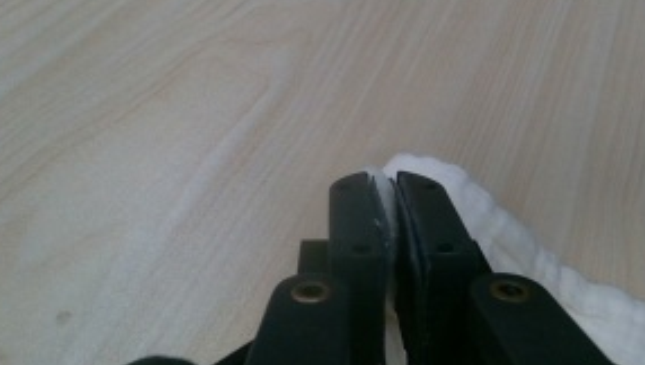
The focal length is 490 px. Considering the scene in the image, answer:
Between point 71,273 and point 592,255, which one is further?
point 592,255

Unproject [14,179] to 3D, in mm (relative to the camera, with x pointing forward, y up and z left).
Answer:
(139, 1, 87)

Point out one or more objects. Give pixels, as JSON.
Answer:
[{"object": "towel", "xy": [555, 285]}]

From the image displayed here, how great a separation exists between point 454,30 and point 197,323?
0.166 m

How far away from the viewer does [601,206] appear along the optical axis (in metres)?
0.192

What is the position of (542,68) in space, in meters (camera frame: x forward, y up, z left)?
(0.223, 0.053, -0.102)

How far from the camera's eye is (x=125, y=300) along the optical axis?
0.131 metres

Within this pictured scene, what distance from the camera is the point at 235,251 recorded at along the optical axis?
146 millimetres

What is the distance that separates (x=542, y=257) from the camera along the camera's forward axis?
16.3cm

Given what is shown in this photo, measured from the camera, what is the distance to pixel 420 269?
0.253ft

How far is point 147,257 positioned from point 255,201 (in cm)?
3.6

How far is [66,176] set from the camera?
0.143m

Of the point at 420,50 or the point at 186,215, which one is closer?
the point at 186,215

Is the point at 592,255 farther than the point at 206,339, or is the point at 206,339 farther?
the point at 592,255

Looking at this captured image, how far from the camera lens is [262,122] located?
0.557ft

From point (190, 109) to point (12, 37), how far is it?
6.1 cm

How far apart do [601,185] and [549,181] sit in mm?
26

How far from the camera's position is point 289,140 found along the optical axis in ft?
0.553
